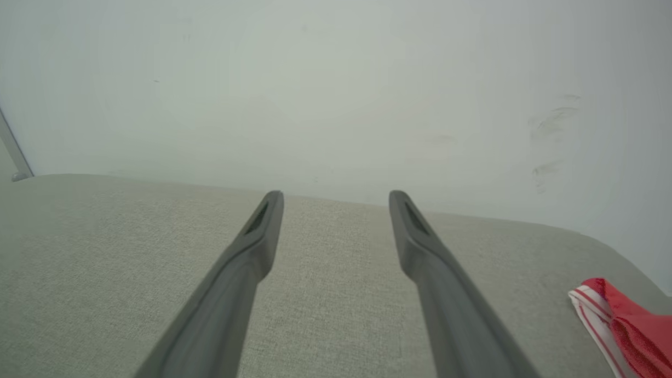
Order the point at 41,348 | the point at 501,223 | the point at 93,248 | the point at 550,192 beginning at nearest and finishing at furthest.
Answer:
the point at 41,348
the point at 93,248
the point at 501,223
the point at 550,192

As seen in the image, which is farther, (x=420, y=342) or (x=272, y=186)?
(x=272, y=186)

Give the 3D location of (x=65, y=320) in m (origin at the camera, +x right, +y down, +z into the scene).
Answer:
(-0.246, 0.120, 0.231)

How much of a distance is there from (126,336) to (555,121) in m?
0.702

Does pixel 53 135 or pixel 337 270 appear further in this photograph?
pixel 53 135

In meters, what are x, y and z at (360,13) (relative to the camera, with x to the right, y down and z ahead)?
(0.043, -0.315, 0.470)

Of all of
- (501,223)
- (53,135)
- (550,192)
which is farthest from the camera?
(53,135)

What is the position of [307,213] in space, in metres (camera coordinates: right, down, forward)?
(-0.044, 0.037, 0.414)

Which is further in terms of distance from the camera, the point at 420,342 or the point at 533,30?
the point at 533,30

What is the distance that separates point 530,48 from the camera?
0.448 metres

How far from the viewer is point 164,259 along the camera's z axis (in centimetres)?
30.1

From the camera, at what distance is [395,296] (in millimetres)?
270

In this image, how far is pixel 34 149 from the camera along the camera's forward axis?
2.594 ft

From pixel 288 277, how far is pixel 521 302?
23.9 cm

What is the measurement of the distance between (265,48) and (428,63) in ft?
1.036

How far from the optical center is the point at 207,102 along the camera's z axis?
0.599 meters

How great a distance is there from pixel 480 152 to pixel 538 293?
33.7 centimetres

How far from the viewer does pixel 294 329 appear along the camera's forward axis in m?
0.234

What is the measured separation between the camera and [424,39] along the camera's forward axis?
1.546 feet

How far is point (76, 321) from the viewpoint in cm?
23.0

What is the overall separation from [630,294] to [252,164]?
2.208 ft

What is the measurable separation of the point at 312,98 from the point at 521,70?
391mm

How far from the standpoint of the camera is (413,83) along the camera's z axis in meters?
0.508
